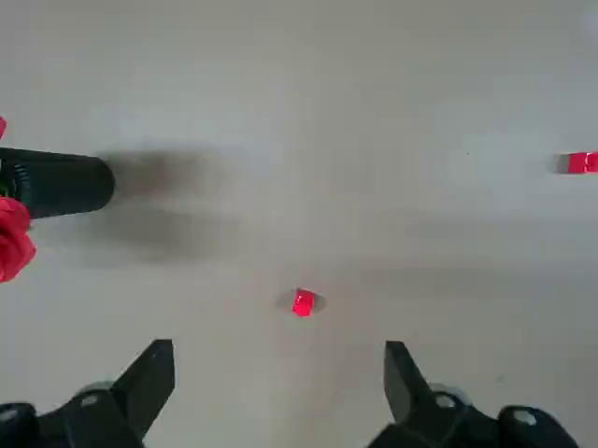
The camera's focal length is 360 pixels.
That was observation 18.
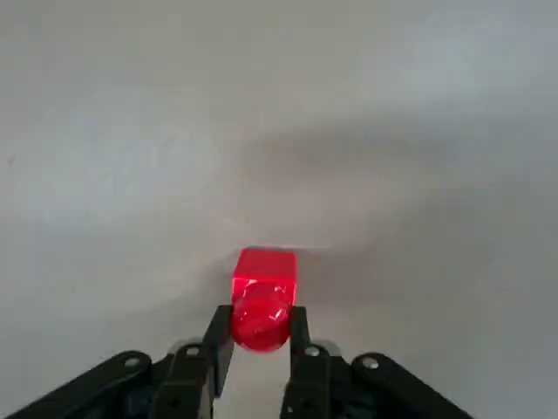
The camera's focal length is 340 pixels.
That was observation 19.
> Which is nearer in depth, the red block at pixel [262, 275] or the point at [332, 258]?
red block at pixel [262, 275]
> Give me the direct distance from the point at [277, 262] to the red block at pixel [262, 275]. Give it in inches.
0.7
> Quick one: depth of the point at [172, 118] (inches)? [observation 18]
24.1
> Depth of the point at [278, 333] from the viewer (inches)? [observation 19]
5.9
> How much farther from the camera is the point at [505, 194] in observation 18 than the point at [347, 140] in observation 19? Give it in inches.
16.6
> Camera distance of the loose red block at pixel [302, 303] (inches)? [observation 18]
24.8
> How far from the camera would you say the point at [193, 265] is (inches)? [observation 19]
7.8
